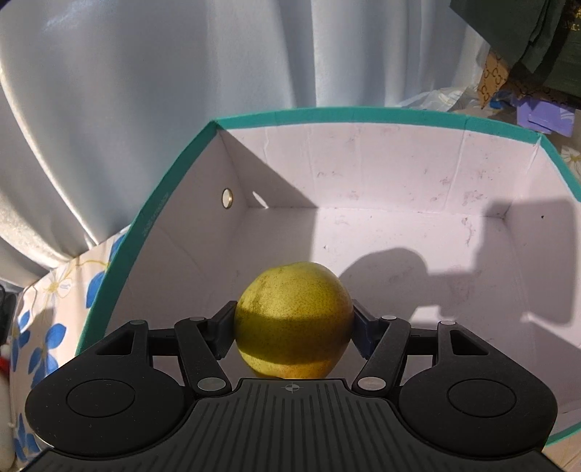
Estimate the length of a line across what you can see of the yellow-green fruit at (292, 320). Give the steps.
True size ≈ 5.4 cm
Opposite edges: (234, 320), (353, 320)
Size in pixels = 353 - 234 = 119 px
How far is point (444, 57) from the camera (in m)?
0.321
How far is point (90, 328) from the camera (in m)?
0.102
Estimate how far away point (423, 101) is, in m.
0.365
